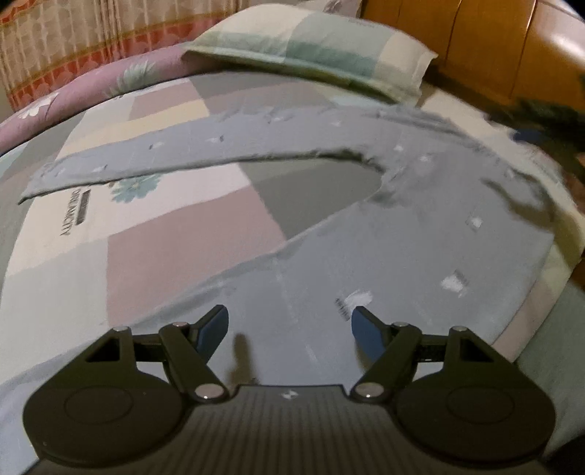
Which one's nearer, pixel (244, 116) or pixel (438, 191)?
Pixel (438, 191)
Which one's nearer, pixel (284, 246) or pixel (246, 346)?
Pixel (246, 346)
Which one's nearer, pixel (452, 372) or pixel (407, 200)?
Pixel (452, 372)
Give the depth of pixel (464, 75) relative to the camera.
About 602 mm
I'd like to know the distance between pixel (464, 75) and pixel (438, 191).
About 674 mm
